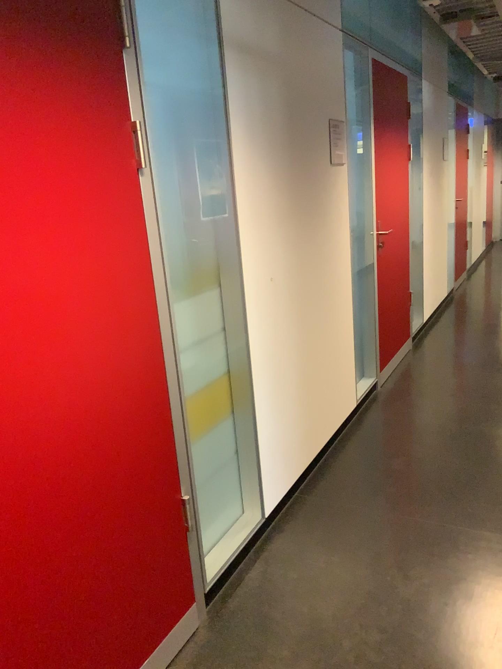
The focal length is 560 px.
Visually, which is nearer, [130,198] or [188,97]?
[130,198]

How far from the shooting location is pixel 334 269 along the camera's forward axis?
2.95 meters

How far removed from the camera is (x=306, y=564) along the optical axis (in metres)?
2.13

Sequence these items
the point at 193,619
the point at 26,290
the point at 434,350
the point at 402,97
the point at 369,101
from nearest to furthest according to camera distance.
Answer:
the point at 26,290 → the point at 193,619 → the point at 369,101 → the point at 402,97 → the point at 434,350

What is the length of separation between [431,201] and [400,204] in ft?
3.97

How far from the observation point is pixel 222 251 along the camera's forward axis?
6.82 feet

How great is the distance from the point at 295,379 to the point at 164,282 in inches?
43.1

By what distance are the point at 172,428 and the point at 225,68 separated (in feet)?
4.03

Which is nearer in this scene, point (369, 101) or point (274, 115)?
point (274, 115)

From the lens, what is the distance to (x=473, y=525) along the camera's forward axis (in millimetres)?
2268

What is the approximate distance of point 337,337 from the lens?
3031 millimetres

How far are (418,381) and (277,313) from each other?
1892 millimetres

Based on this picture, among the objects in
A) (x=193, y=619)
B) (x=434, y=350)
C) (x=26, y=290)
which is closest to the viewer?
(x=26, y=290)

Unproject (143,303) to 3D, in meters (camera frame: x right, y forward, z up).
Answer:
(-0.30, 1.59, 0.07)

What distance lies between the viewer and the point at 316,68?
2590 mm

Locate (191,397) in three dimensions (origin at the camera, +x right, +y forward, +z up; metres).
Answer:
(-0.21, 2.00, -0.25)

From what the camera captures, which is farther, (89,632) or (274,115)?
(274,115)

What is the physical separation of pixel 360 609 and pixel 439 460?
112 centimetres

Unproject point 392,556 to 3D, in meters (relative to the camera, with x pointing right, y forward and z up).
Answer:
(0.55, 2.13, -0.88)

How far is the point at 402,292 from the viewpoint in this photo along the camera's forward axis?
4344mm

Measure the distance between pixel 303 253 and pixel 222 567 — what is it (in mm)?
1376

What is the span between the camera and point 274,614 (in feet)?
6.25

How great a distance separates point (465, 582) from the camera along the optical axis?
1.97m
